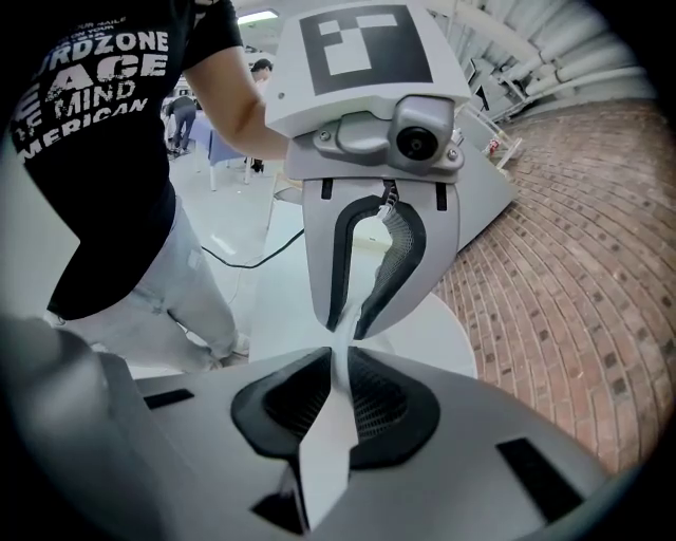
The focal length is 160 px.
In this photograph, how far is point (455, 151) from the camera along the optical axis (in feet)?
0.282

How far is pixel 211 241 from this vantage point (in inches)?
51.96

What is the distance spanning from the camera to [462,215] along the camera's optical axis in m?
0.864

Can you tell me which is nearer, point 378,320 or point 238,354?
point 378,320

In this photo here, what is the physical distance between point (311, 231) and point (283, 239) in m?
0.539

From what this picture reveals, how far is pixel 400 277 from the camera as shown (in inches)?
4.57

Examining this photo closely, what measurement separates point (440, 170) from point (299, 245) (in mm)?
576

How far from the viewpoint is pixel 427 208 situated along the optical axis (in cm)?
10.4

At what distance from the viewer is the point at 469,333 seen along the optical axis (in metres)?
0.636

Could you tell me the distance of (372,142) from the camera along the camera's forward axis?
0.090 meters

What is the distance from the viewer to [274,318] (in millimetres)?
416

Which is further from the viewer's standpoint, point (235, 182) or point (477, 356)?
point (235, 182)

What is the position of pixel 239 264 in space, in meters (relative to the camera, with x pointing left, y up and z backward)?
(0.886, 0.032, -1.277)

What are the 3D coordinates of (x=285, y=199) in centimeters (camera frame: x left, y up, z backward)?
(51.5, 66.3, -141.6)

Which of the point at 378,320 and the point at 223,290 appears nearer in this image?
the point at 378,320

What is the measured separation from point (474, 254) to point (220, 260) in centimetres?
202.3

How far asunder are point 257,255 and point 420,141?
5.050 ft
